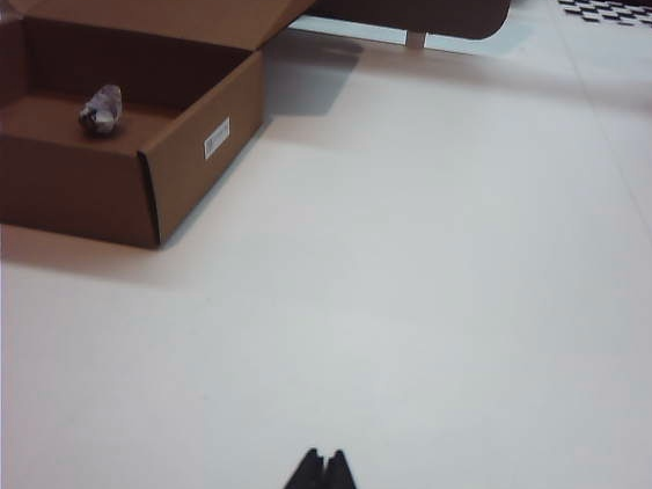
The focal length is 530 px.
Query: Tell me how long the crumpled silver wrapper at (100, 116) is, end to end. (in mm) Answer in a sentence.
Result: Measured end to end, the crumpled silver wrapper at (100, 116) is approximately 42 millimeters.
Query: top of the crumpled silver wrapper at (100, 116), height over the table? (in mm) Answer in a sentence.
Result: Measured up from the table, the highest point of the crumpled silver wrapper at (100, 116) is at 27 millimeters.
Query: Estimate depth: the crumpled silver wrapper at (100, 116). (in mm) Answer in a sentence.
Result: The image puts the crumpled silver wrapper at (100, 116) at a depth of 397 millimeters.
